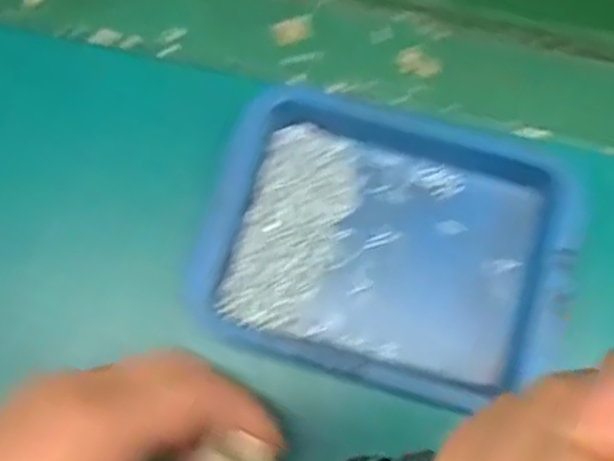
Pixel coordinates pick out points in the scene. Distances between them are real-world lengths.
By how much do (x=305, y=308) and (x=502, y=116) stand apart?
0.437 feet

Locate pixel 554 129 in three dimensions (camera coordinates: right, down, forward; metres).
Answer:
(0.119, -0.048, 0.385)

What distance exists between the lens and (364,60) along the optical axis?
1.278ft

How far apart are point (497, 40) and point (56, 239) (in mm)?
478

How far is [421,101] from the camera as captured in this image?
1.261ft

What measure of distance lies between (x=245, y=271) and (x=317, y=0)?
0.471ft

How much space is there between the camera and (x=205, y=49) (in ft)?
1.269

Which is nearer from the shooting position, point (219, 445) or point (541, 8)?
point (219, 445)

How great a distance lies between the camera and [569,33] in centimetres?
41.2

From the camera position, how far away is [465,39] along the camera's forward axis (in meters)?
0.398

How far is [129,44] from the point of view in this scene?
0.389m

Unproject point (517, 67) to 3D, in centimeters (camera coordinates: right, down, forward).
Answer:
(10.4, -8.1, 39.6)

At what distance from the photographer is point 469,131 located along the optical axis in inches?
14.99

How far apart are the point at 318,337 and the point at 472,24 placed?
176mm

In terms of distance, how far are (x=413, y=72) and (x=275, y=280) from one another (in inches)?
4.83

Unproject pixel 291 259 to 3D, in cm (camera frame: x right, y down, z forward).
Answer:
(-0.7, 1.3, 36.1)

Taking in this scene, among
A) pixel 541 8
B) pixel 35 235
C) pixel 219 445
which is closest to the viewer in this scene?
pixel 219 445

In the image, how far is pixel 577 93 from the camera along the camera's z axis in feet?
1.290

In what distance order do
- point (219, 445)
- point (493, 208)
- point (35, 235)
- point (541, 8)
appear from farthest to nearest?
point (35, 235), point (541, 8), point (493, 208), point (219, 445)

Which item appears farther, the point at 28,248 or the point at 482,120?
the point at 28,248

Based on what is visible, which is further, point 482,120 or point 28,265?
point 28,265

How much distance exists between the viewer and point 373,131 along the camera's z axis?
37.9 cm
